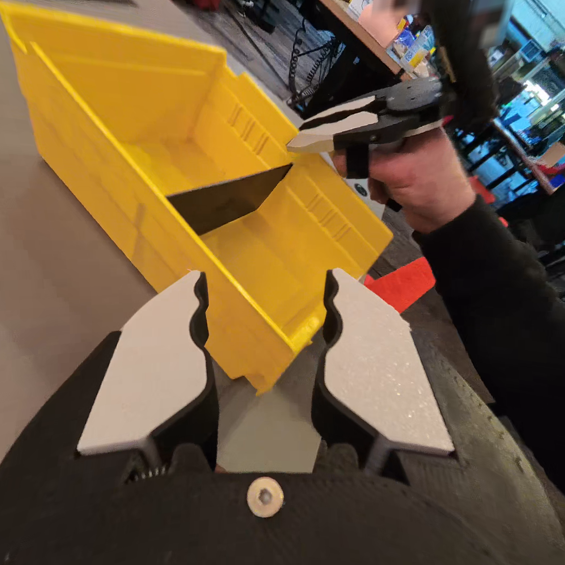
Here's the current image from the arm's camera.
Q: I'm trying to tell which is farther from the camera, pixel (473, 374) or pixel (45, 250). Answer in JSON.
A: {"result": "pixel (473, 374)"}
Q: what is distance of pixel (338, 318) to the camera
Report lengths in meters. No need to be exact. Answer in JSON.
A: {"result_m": 0.10}
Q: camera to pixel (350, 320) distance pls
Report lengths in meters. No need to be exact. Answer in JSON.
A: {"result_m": 0.10}
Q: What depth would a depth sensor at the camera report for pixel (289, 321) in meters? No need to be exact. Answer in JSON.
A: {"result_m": 0.30}
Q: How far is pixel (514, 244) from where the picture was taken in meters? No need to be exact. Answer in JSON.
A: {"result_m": 0.32}
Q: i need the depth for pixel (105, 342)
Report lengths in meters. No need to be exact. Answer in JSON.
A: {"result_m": 0.08}
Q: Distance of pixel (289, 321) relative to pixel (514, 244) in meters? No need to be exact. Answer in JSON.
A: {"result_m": 0.25}
